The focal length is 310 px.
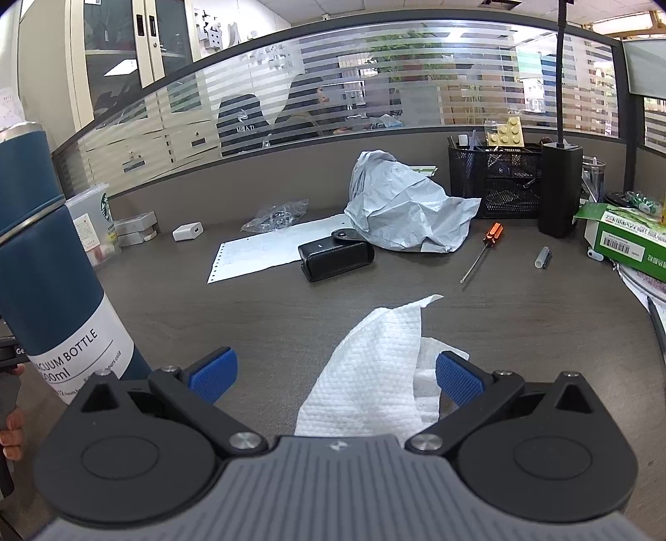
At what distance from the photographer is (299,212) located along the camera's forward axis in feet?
1.756

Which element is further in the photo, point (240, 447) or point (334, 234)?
point (334, 234)

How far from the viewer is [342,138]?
49.0cm

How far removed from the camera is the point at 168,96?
0.488m

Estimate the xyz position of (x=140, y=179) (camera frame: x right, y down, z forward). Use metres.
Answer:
(-0.466, -0.232, 0.607)

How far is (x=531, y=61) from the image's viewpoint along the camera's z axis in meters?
0.352

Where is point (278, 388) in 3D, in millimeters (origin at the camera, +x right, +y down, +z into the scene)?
(-42, 83, 217)

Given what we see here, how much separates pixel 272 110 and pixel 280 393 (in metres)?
0.477

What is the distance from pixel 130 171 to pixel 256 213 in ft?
1.196

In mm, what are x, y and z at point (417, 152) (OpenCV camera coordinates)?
(137, -208, 476)

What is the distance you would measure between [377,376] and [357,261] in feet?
0.622

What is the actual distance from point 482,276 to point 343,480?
0.969 feet

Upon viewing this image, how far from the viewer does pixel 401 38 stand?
15.14 inches

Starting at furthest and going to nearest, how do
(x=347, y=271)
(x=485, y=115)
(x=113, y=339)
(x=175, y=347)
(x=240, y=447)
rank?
1. (x=485, y=115)
2. (x=347, y=271)
3. (x=175, y=347)
4. (x=113, y=339)
5. (x=240, y=447)

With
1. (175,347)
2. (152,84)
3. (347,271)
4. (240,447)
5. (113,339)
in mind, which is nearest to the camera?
(240,447)

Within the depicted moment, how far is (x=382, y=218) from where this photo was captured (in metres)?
0.370

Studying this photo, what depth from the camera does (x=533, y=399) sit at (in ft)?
0.232

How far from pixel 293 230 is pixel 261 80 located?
0.930 feet

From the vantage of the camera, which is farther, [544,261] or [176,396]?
[544,261]

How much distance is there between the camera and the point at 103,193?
0.524 m

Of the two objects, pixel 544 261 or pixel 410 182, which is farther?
pixel 410 182

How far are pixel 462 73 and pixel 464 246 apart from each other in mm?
306

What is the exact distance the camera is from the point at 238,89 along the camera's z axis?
47.3 centimetres
